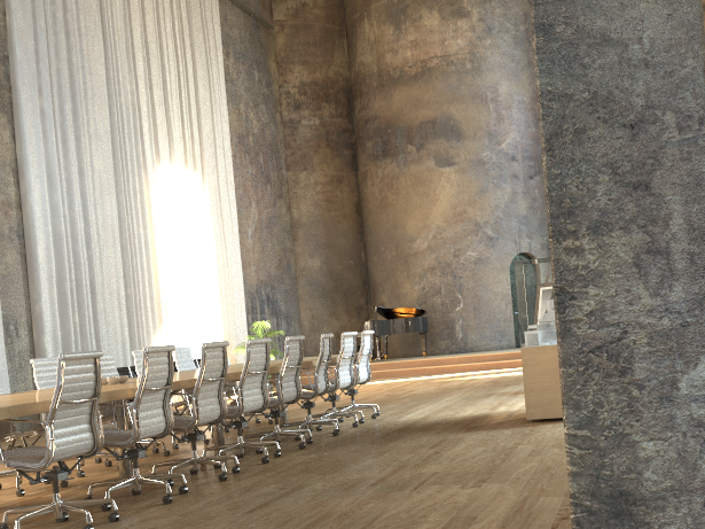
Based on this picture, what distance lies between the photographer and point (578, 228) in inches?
112

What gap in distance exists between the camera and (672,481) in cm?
273

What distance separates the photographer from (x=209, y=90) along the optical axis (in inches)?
834

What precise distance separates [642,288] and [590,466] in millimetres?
513

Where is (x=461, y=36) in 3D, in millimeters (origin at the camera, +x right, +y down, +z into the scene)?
(2571, -5342, 24641)

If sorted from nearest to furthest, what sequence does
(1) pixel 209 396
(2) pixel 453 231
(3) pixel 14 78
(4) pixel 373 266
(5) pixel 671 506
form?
(5) pixel 671 506 → (1) pixel 209 396 → (3) pixel 14 78 → (2) pixel 453 231 → (4) pixel 373 266

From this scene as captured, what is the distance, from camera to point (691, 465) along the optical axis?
2.72 m

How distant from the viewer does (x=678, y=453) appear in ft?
8.96

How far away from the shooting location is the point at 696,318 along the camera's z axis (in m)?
2.74

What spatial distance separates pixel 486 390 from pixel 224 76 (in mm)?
10508

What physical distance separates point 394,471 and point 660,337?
175 inches

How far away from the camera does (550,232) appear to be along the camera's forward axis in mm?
2859

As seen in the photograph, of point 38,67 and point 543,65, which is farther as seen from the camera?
point 38,67

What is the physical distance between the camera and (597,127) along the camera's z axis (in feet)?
9.30

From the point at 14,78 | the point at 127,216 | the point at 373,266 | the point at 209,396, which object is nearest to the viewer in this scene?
the point at 209,396

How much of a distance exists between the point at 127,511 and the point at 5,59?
10140 mm

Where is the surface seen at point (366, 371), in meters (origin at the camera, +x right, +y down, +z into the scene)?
(0.16, 1.27, 11.91)

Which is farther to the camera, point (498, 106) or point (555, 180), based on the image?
point (498, 106)

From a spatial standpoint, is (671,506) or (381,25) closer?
(671,506)

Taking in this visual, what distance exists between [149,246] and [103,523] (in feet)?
40.0

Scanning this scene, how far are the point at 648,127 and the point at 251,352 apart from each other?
5.75m

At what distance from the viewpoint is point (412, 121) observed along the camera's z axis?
2482 centimetres

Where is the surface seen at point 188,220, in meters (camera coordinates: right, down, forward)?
(-3.13, -0.82, 19.43)
